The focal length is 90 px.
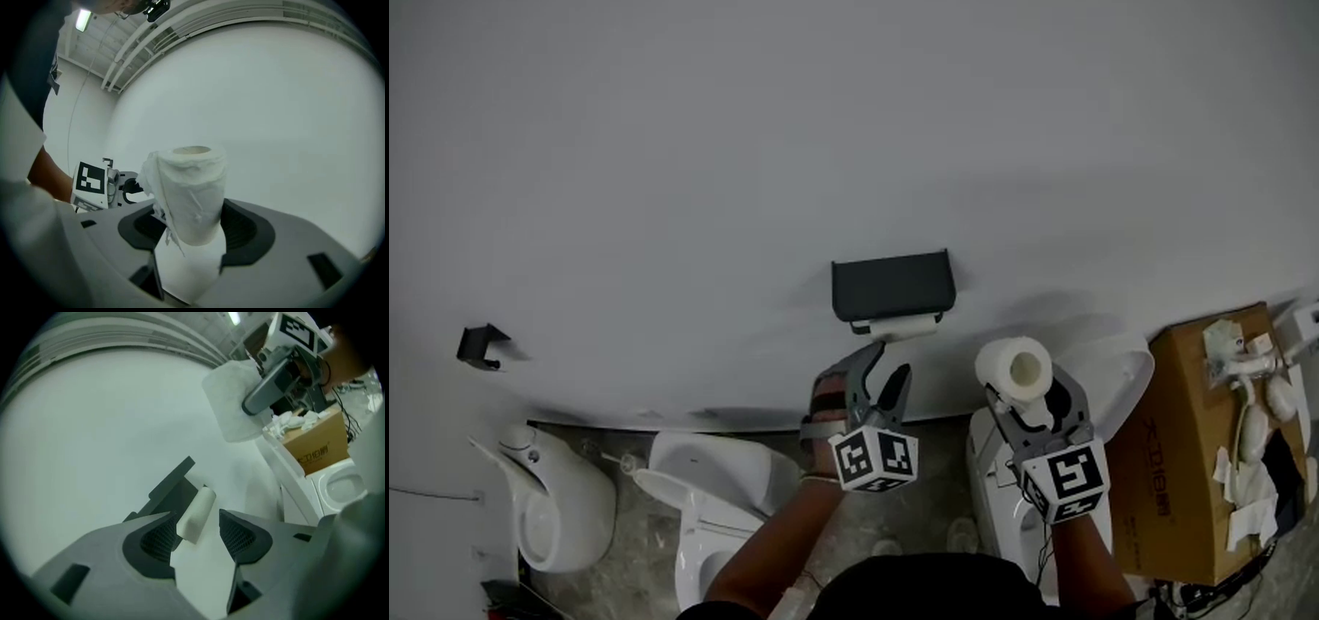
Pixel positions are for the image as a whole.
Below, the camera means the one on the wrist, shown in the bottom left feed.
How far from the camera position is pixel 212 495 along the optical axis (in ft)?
0.631

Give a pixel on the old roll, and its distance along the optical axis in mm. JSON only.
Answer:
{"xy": [194, 513], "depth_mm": 161}

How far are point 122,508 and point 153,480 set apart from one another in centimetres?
9.6

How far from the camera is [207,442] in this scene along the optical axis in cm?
38.0

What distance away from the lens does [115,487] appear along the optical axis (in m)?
0.161

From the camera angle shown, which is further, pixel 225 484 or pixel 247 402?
pixel 225 484

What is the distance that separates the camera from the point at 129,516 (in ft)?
0.514

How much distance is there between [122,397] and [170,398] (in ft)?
0.697

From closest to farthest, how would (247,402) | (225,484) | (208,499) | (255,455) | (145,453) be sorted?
(247,402)
(208,499)
(145,453)
(225,484)
(255,455)

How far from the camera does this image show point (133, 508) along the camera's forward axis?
16.8 centimetres

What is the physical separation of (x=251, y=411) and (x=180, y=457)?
0.736 ft

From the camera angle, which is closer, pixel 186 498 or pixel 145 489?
pixel 145 489

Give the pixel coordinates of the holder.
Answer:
(172, 489)

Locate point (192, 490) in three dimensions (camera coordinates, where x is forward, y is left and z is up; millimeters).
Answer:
(267, 9, -73)

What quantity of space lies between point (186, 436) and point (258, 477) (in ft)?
1.623

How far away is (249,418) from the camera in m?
0.119

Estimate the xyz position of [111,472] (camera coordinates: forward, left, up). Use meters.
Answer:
(0.167, 0.196, -0.014)

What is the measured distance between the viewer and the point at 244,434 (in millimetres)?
135

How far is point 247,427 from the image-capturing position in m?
0.126
